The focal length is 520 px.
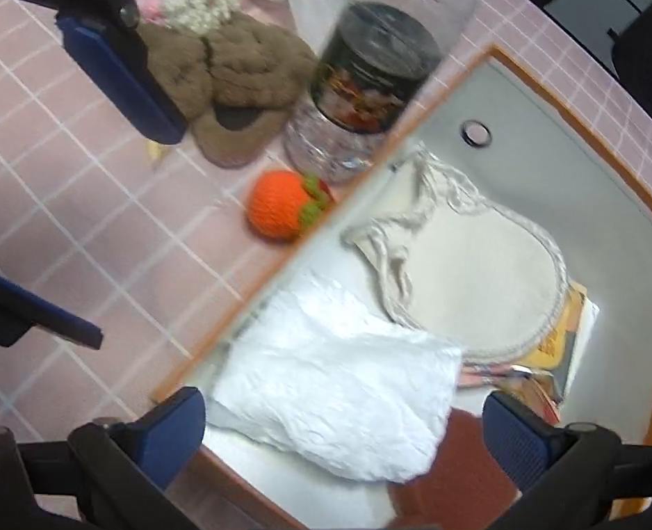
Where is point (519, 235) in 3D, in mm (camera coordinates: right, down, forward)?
(136, -21, 350)

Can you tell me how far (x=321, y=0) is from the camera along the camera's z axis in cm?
37.2

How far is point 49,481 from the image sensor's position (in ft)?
0.288

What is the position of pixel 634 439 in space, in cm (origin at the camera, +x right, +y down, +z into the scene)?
(16.7, 9.5, 23.7)

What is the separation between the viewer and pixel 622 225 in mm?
320

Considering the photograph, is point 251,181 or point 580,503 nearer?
point 580,503

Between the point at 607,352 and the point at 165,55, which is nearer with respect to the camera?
the point at 165,55

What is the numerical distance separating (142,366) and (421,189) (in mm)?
209

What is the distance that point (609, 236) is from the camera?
33.2 cm

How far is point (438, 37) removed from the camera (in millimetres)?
234

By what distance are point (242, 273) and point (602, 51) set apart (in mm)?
1980

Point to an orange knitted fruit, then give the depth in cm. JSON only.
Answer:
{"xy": [280, 204], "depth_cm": 29.2}

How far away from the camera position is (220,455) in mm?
259

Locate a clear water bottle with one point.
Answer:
(395, 35)

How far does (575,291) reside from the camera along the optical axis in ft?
1.163

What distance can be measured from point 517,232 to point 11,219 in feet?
1.095

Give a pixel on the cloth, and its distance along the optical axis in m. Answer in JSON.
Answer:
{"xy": [340, 396], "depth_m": 0.249}

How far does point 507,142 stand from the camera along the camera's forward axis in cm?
34.0

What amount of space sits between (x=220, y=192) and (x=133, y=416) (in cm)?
14.7

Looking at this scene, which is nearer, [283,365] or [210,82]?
[283,365]
